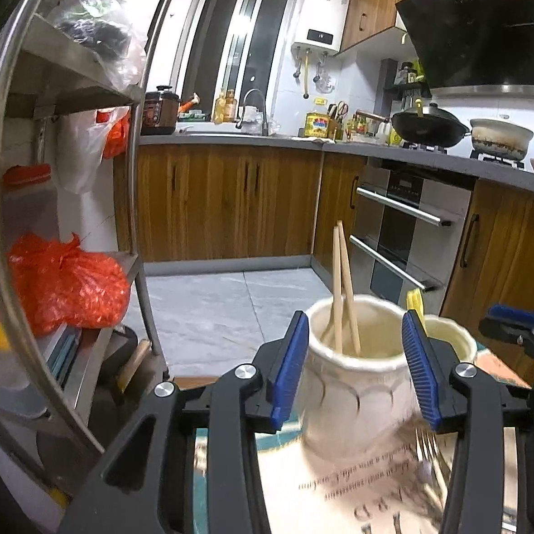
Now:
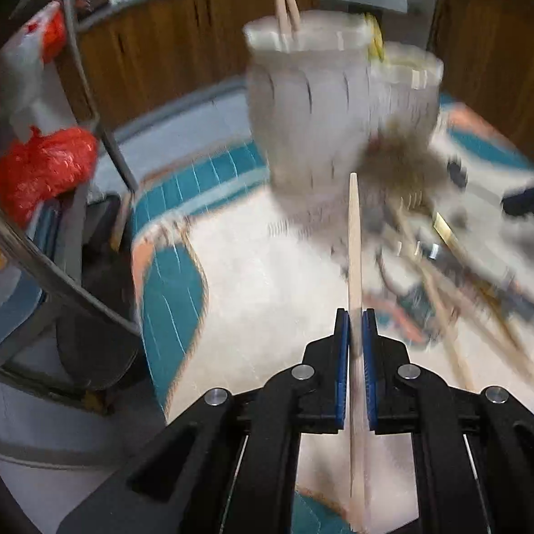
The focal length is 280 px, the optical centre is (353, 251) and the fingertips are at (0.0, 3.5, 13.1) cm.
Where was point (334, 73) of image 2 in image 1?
[382, 387]
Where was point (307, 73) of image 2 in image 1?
[358, 387]
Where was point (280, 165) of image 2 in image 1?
[317, 433]
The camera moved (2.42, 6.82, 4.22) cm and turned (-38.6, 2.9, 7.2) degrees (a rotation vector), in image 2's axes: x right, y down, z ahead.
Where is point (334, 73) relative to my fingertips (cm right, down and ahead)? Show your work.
In image 1: (382, 387)
Lens distortion: too large to triangulate
Depth by eye ≈ 14.0 cm
Right of the camera ≈ -1.1 cm
Down from the camera ≈ -10.5 cm
Offset = (right, down, depth) - fingertips = (-1.1, -10.5, 14.0) - (0.0, 3.5, 13.1) = (-1.1, -14.0, 0.9) cm
Would the fingertips close on that exact spot? no
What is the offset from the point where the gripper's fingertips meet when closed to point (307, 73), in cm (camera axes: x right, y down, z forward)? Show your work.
In image 1: (358, 387)
Lens distortion: too large to triangulate
Depth by eye ≈ 13.6 cm
Right of the camera ≈ -2.6 cm
Down from the camera ≈ -10.3 cm
Offset = (right, down, depth) - fingertips = (-2.6, -10.3, 13.6) - (0.0, 3.5, 13.1) = (-2.6, -13.8, 0.5) cm
Would the fingertips close on that exact spot? no
